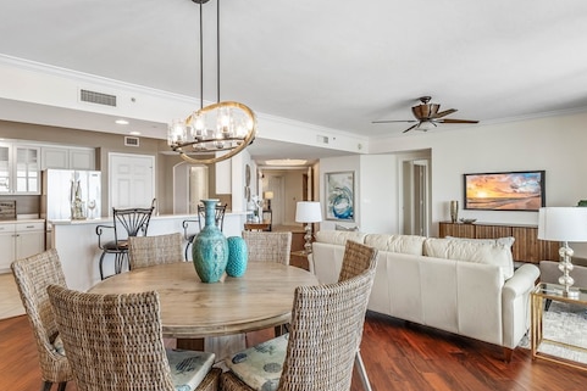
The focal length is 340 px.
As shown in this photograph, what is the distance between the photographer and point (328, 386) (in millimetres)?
1400

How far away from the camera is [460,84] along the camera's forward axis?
13.4 feet

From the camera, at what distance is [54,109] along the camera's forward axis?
3233mm

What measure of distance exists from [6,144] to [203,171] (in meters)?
3.90

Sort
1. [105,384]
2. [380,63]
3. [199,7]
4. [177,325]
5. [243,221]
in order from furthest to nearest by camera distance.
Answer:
[243,221] → [380,63] → [199,7] → [177,325] → [105,384]

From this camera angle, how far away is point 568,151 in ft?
18.3

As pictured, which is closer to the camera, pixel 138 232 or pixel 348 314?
pixel 348 314

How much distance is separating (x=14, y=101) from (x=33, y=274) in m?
2.09

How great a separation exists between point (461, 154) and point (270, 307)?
20.0ft

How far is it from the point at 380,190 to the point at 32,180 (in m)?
6.93

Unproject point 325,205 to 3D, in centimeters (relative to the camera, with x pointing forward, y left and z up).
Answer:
(853, -75, -24)

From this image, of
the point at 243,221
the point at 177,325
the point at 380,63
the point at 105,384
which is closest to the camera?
the point at 105,384

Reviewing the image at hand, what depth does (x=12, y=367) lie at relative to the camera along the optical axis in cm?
240

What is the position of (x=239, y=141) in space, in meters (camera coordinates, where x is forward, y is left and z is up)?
(2.47, 0.40, 0.39)

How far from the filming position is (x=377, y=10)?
2358 millimetres

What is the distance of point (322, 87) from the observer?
4.05 meters

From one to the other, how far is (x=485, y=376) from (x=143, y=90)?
163 inches

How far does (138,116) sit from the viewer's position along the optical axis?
12.5ft

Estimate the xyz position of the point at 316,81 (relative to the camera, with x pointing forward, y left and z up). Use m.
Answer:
(3.82, -0.24, 1.27)

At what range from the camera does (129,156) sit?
658 cm

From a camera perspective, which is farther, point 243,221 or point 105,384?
point 243,221

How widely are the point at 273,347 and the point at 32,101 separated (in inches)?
122

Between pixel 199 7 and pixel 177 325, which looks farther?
pixel 199 7
